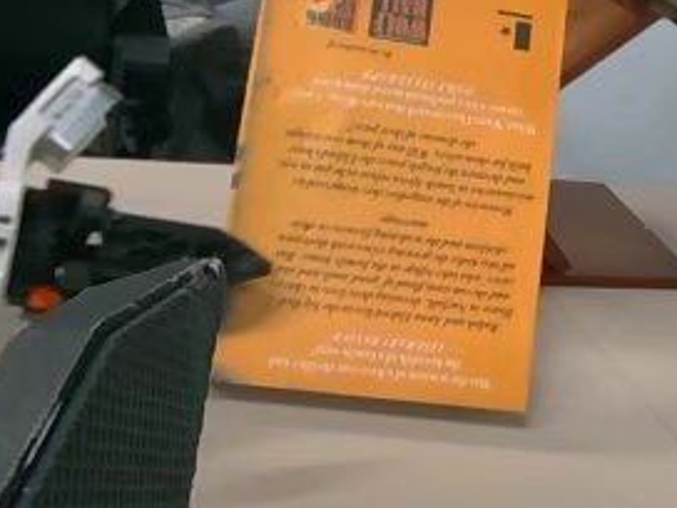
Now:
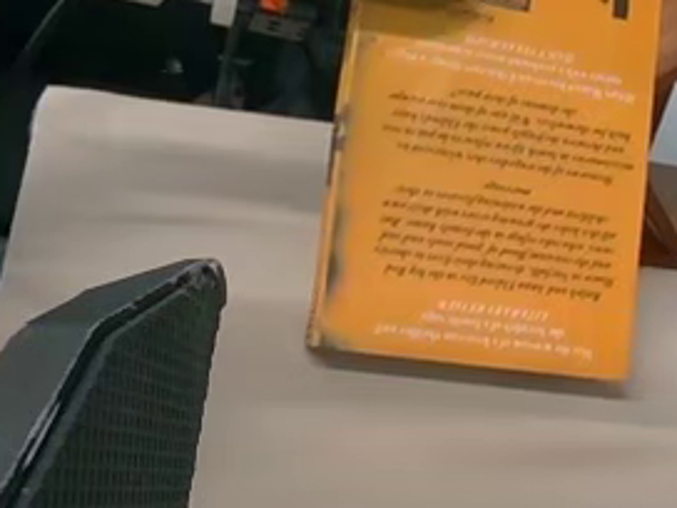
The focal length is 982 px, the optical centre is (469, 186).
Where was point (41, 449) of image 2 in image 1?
on the gripper
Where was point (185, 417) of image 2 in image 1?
on the gripper
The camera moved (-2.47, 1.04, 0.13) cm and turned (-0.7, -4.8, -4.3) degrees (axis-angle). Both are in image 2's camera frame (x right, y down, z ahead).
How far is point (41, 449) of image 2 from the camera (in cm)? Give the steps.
In image 1: it moves with the camera, so can't triangulate
Depth by eye ≈ 6.5 cm
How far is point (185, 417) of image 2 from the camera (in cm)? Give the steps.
In image 1: it moves with the camera, so can't triangulate
Depth by eye ≈ 9.1 cm
